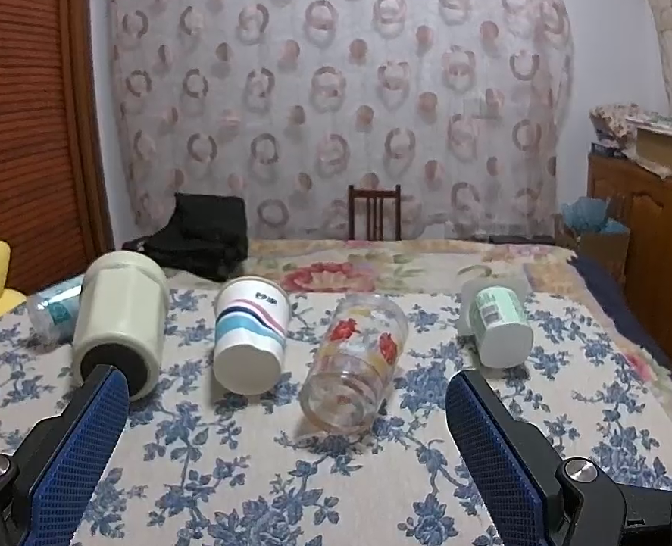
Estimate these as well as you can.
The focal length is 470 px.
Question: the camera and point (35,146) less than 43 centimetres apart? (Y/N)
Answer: N

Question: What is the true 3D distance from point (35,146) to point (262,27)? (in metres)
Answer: 1.272 metres

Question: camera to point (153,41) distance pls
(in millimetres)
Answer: 1952 millimetres

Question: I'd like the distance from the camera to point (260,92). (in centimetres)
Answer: 202.4 centimetres

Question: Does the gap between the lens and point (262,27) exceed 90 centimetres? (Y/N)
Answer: Y

